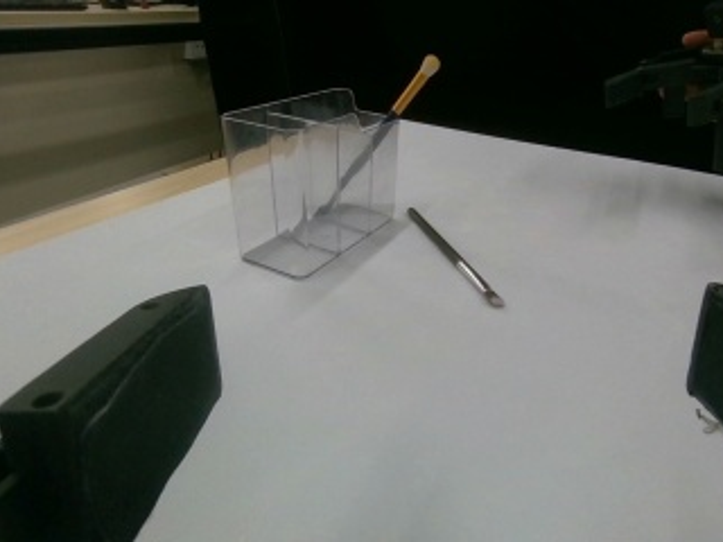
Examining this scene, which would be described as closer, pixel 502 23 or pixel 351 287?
pixel 351 287

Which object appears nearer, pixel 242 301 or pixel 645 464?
pixel 645 464

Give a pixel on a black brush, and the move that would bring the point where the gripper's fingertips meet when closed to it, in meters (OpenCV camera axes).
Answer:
[453, 256], offset (0.048, -0.018, 0.243)

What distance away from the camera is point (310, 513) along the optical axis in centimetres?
18.8

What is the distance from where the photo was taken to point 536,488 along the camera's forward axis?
194 millimetres

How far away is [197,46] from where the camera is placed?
1.717m

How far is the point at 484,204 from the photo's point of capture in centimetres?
45.4

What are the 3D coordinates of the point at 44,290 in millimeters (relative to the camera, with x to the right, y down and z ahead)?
(-197, 12, 324)

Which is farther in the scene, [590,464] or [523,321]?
[523,321]

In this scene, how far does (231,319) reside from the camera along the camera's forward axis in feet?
0.969

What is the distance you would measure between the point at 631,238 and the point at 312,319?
280 mm

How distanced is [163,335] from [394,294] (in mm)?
249

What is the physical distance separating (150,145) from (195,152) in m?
0.187

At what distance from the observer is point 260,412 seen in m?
0.232

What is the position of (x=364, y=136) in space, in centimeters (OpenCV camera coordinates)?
(0.3, -9.3, 34.1)

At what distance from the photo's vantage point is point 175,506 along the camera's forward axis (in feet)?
0.627

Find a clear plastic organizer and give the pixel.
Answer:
(308, 179)

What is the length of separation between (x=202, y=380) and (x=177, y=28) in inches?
56.39

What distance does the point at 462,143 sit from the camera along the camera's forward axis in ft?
2.047
